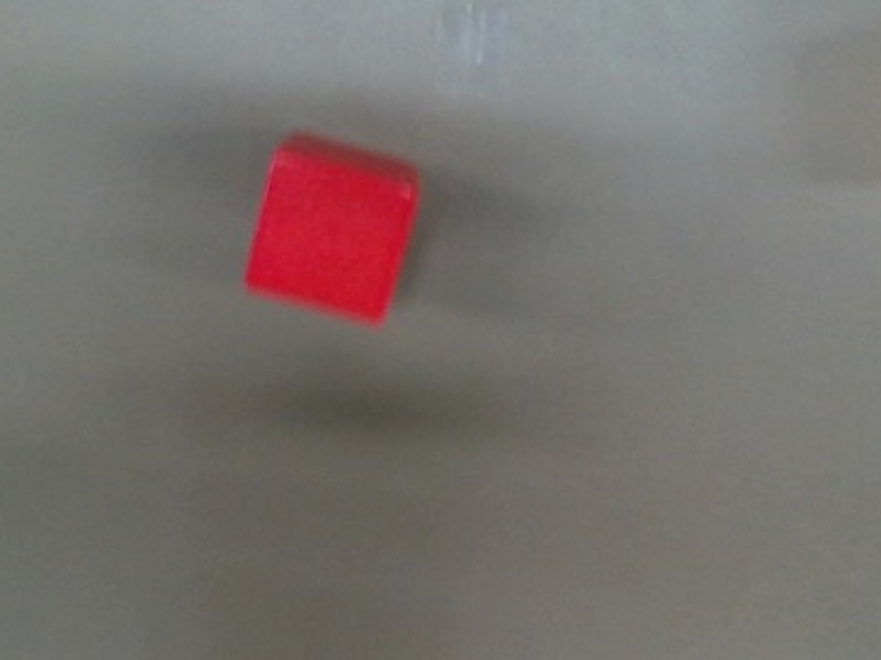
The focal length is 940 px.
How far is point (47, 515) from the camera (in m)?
0.420
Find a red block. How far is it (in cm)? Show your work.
Location: (331, 226)
Endpoints: (311, 307), (353, 150)
Apparent span = √((353 - 311)² + (307 - 150)²) = 163 px
Real span ≈ 5.8 cm
Depth = focal length · real span / apparent span = 940 · 5.8 / 163 = 33.4 cm
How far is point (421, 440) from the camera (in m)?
0.403
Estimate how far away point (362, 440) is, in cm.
40.3
